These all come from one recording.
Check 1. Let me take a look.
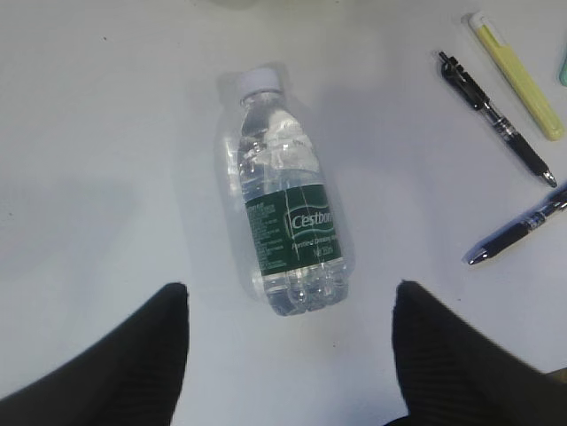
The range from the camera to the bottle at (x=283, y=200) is twenty-nine centimetres.
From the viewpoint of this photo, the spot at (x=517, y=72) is thirty-seven centimetres away.
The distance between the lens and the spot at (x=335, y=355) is thirty-four centimetres.
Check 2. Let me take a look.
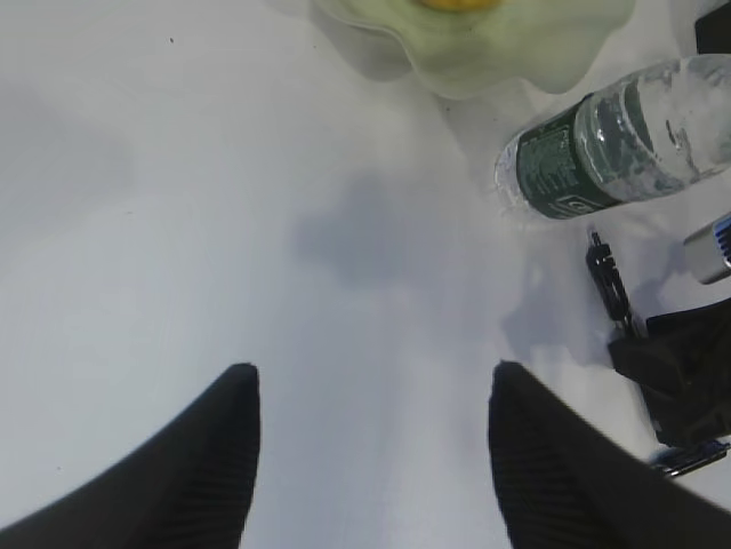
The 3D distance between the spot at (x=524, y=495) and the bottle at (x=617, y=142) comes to twenty-one centimetres.
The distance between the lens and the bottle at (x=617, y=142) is twenty-six centimetres.
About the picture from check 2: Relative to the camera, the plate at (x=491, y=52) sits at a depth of thirty-six centimetres.
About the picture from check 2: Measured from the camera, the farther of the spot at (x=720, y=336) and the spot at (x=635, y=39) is the spot at (x=635, y=39).
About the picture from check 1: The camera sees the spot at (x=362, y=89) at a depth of thirty-six centimetres.
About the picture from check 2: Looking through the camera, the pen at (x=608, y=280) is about thirty-six centimetres away.
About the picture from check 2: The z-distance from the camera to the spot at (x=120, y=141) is twenty-nine centimetres.
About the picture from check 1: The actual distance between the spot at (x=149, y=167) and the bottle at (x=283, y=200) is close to twelve centimetres.
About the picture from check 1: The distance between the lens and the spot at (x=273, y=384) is thirty-three centimetres.
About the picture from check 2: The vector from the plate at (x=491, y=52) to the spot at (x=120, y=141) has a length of twenty-three centimetres.
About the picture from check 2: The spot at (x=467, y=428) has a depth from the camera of thirty-three centimetres.
